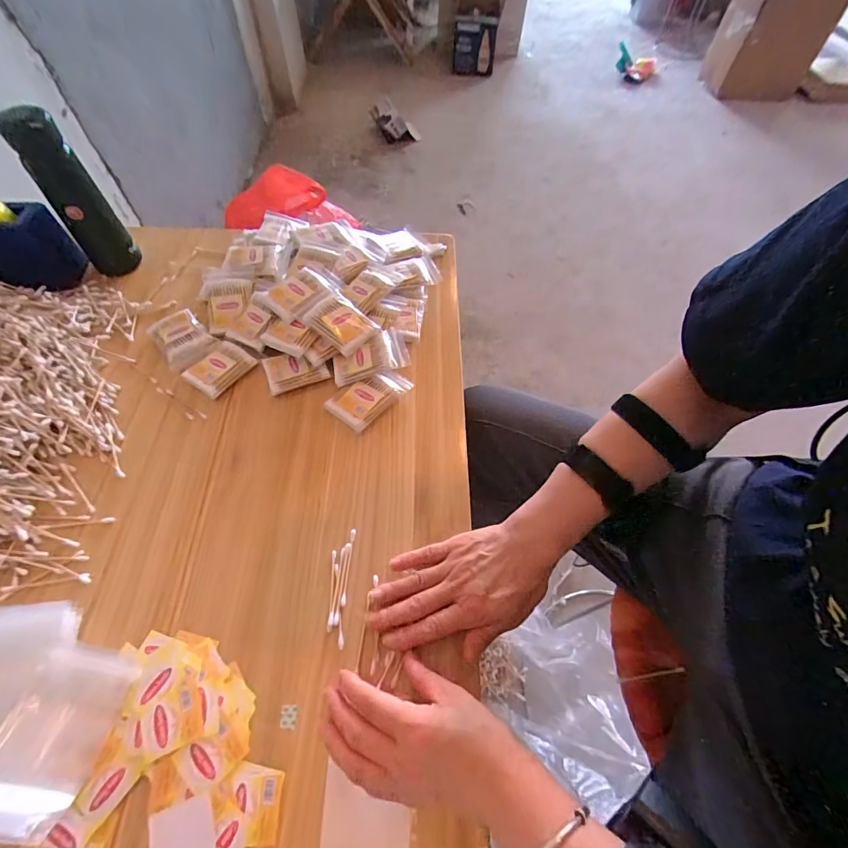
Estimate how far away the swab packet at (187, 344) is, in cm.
56.5
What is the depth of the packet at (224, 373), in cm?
53.5
